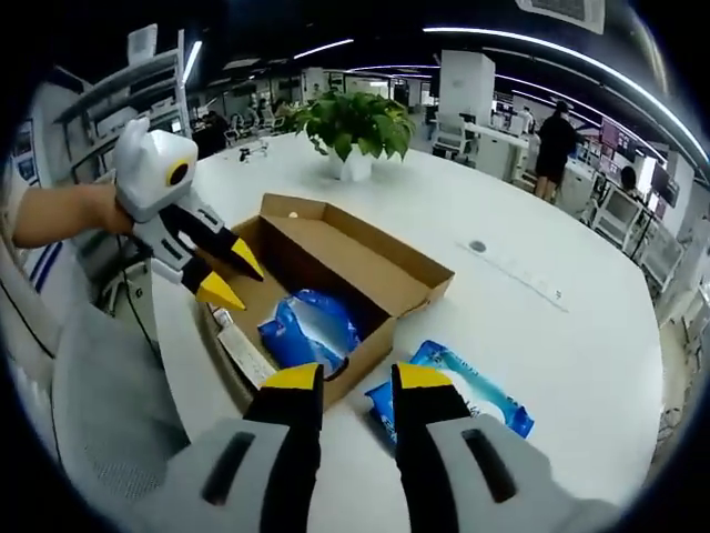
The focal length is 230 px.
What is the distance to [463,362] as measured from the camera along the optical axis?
8.64 inches

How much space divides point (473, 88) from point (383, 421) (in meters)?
5.765

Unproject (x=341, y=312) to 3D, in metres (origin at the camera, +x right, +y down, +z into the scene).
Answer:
(-0.017, 0.057, 0.261)

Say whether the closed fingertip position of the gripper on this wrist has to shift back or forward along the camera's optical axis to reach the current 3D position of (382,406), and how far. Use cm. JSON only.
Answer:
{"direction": "forward", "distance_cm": 6.3}

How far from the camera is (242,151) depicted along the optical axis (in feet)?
3.827

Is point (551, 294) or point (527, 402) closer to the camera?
point (527, 402)

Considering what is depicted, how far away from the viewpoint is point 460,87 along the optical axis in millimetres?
3708

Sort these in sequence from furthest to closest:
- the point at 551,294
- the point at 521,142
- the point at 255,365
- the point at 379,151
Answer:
the point at 521,142 → the point at 379,151 → the point at 551,294 → the point at 255,365

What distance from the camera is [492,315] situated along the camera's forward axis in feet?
1.035

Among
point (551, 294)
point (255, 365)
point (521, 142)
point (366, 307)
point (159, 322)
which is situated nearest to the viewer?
point (255, 365)

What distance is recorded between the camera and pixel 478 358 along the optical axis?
264mm

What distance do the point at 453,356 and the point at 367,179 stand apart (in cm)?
63.2

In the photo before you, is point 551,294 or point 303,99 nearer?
point 551,294

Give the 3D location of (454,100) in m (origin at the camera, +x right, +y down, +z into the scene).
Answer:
(2.213, -3.641, 3.988)

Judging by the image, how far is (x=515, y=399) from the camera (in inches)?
8.22

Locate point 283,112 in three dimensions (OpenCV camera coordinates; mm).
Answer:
(-1857, -3840, 4903)

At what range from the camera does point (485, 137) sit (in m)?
2.332

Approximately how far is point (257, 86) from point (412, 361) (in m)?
6.978

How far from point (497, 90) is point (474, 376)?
7011 mm

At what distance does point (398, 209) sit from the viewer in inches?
22.33

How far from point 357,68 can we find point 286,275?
22.601 feet

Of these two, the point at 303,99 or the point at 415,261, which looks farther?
the point at 303,99

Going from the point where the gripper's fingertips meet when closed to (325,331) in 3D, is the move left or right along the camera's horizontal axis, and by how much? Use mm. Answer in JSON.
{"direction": "left", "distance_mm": 44}

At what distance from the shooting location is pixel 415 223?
0.518 m

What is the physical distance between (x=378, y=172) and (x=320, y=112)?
0.312 m

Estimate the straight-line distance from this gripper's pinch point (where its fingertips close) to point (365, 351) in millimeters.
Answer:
82

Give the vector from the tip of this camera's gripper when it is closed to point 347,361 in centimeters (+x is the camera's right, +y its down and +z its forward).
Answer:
(-1.8, 2.9, 5.9)
